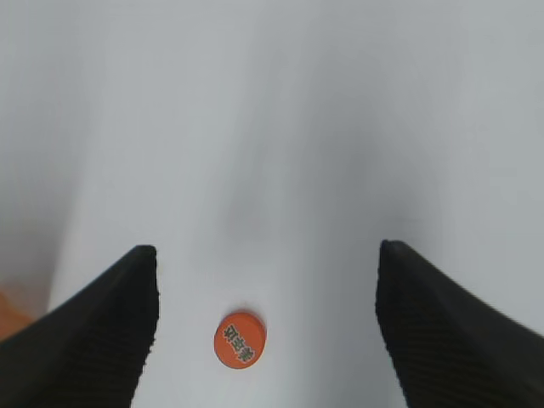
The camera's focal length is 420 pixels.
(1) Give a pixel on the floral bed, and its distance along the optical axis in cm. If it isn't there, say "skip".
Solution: skip
(2) Work out how far the cap is from the camera's viewpoint. If it isn't there, say "skip".
Solution: 24.1 cm
